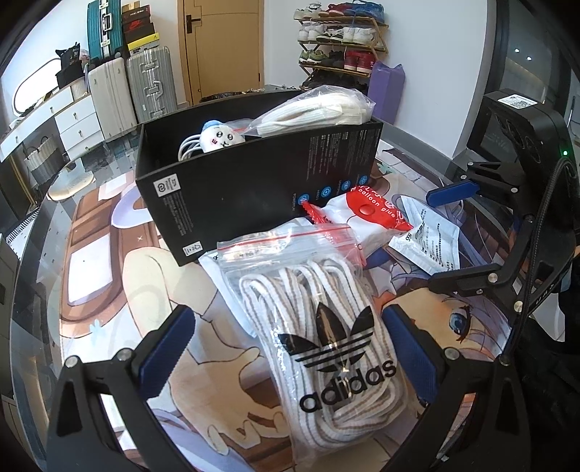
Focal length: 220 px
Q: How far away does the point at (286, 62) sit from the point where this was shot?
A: About 175cm
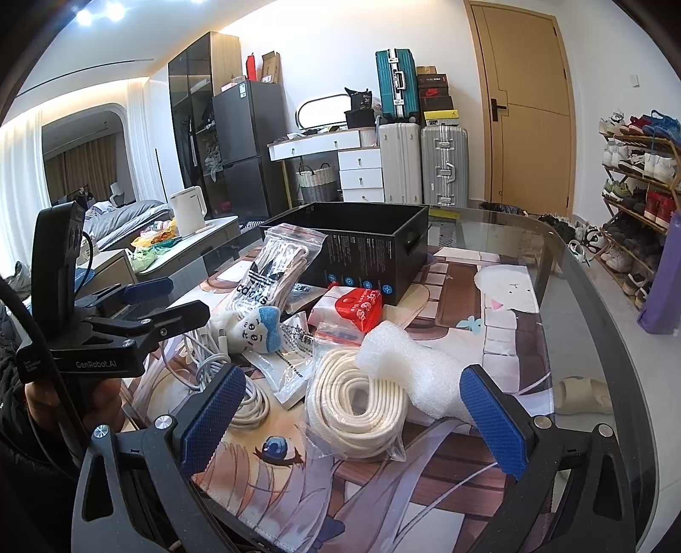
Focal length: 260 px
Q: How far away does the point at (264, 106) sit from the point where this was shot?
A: About 187cm
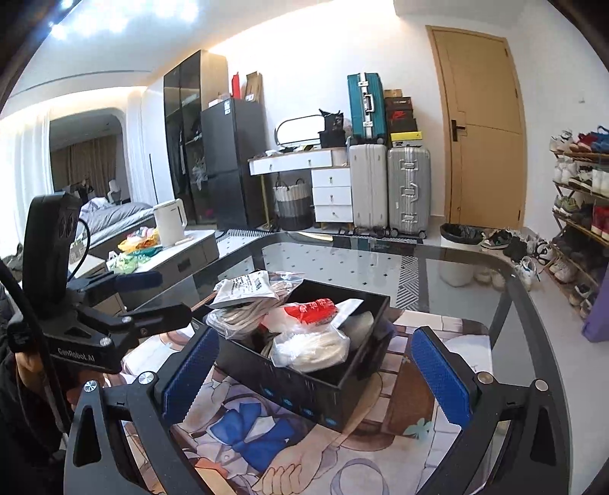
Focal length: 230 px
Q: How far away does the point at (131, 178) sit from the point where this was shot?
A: About 261cm
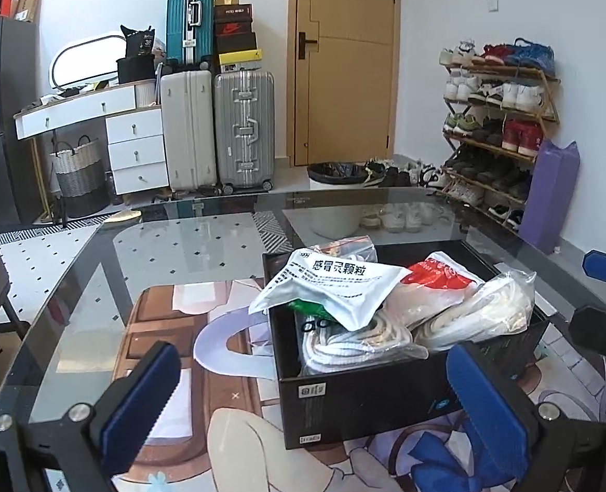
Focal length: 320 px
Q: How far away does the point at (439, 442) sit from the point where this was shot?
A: About 16cm
